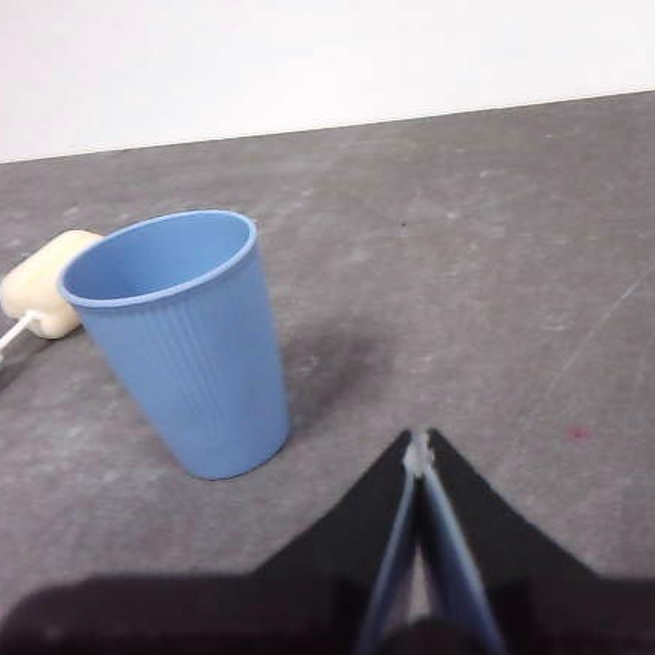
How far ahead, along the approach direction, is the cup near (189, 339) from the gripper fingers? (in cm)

12.8 cm

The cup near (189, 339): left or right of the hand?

Left

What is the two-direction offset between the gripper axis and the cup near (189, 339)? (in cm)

9.0 cm to the left / 3.1 cm down

